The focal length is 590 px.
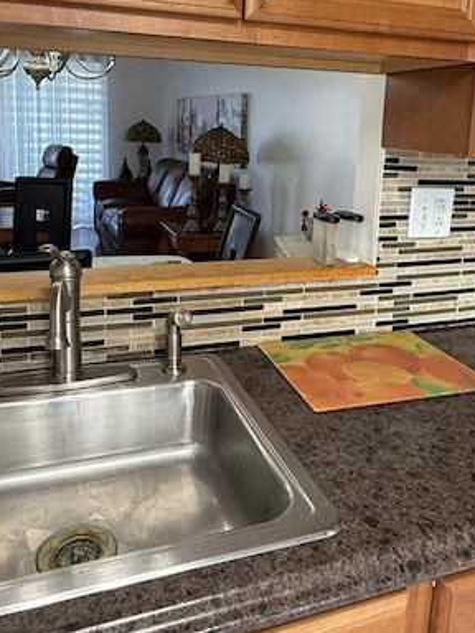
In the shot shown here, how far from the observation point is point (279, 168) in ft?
11.5

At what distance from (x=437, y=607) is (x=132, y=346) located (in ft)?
2.19

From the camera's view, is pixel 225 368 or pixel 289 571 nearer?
pixel 289 571

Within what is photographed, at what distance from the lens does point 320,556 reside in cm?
73

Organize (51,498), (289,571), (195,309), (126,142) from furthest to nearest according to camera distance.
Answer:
1. (126,142)
2. (195,309)
3. (51,498)
4. (289,571)

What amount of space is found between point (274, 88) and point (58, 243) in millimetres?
1655

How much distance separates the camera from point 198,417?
1130 millimetres

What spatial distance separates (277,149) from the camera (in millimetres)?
3473

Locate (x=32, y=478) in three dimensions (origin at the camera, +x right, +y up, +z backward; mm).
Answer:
(-343, -258, -1043)

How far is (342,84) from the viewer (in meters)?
2.82

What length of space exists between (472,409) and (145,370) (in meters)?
0.59

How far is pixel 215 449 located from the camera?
3.65ft

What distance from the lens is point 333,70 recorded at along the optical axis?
1198 millimetres

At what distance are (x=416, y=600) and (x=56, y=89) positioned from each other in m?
5.26

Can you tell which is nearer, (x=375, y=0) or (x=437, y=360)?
(x=375, y=0)

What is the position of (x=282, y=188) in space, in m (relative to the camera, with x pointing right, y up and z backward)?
(0.27, 0.79, -3.48)

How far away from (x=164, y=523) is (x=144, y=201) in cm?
416

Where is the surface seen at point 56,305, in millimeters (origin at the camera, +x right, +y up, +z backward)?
(-310, 28, -1024)

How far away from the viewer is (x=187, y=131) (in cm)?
493

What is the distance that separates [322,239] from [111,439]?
623mm

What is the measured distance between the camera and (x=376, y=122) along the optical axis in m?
1.24

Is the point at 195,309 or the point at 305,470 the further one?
the point at 195,309

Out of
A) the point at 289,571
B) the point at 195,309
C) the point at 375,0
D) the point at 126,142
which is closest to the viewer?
the point at 289,571
